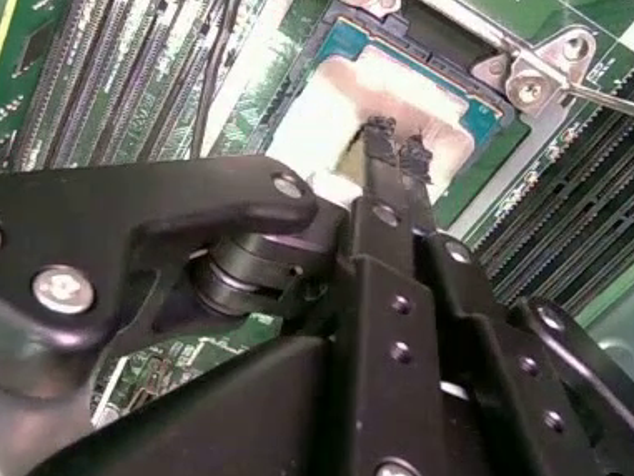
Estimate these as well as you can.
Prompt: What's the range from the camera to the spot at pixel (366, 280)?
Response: Approx. 9 cm.

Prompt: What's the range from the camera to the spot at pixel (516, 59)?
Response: Approx. 15 cm.

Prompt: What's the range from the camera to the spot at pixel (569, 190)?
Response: Approx. 17 cm.

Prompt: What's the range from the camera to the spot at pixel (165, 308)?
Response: Approx. 11 cm.

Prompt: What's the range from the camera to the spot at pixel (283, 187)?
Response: Approx. 11 cm.

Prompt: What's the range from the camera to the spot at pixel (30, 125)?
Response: Approx. 16 cm.

